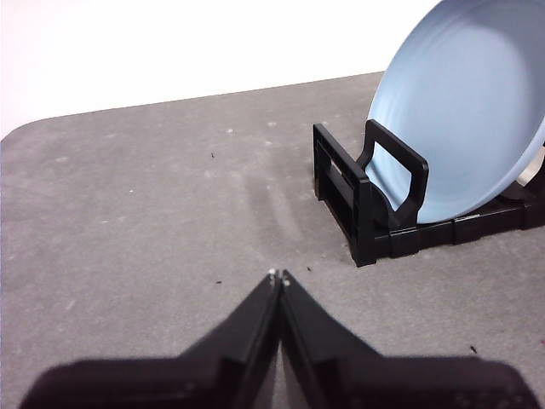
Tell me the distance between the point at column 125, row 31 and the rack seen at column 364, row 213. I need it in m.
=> around 0.600 m
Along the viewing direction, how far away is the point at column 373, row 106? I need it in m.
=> around 0.398 m
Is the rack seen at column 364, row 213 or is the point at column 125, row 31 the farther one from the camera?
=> the point at column 125, row 31
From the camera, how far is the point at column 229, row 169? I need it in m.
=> around 0.469 m
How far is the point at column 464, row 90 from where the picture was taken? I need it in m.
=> around 0.323 m
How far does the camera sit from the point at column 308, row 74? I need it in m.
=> around 0.774 m
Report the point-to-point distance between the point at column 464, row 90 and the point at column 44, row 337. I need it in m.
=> around 0.372 m
